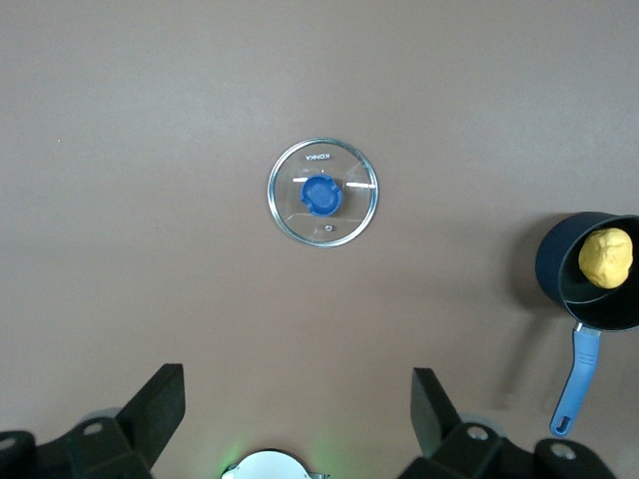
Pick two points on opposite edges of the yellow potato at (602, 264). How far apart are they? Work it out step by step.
True span: about 9.2 cm
Edges: (596, 286), (615, 228)
Apparent span = sqrt((615 - 596)^2 + (286 - 228)^2) = 61 px
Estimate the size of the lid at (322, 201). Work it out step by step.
True span: about 17.2 cm
Edges: (322, 138), (322, 246)
Apparent span = 246 - 138 = 108 px
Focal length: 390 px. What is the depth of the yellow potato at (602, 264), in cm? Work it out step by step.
Distance from the camera = focal length * true span / apparent span = 390 * 9.2 / 61 = 58.8 cm
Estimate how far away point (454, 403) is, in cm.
68.0
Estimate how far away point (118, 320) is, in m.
0.677
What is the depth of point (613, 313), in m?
0.590
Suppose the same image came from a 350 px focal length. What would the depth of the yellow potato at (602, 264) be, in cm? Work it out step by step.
Distance from the camera = focal length * true span / apparent span = 350 * 9.2 / 61 = 52.8 cm
